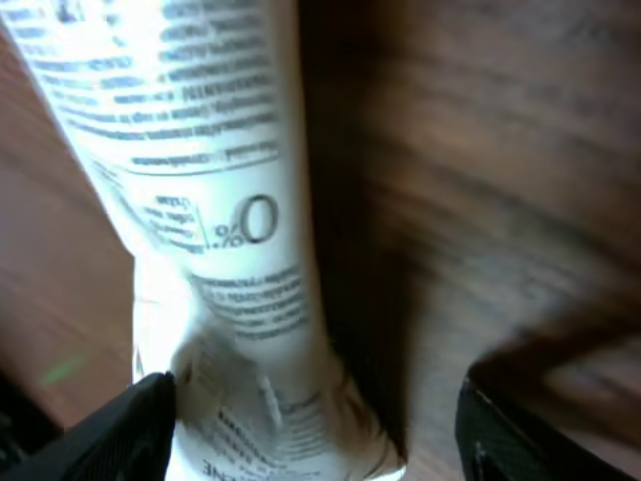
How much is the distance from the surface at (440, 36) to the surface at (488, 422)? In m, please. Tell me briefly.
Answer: The estimated distance from the surface at (488, 422) to the surface at (440, 36) is 0.067 m.
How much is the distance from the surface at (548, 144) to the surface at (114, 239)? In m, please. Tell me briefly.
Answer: The estimated distance from the surface at (114, 239) to the surface at (548, 144) is 0.142 m.
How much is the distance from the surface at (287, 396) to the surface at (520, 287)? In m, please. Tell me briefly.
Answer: The estimated distance from the surface at (520, 287) to the surface at (287, 396) is 0.050 m.
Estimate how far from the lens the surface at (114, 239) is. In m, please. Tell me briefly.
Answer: The camera sees the surface at (114, 239) at a depth of 0.155 m.
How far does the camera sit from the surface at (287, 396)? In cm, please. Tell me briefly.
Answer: The range from the camera to the surface at (287, 396) is 9.0 cm.
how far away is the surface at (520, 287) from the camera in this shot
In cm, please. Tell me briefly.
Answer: The distance between the lens and the surface at (520, 287) is 7.8 cm.
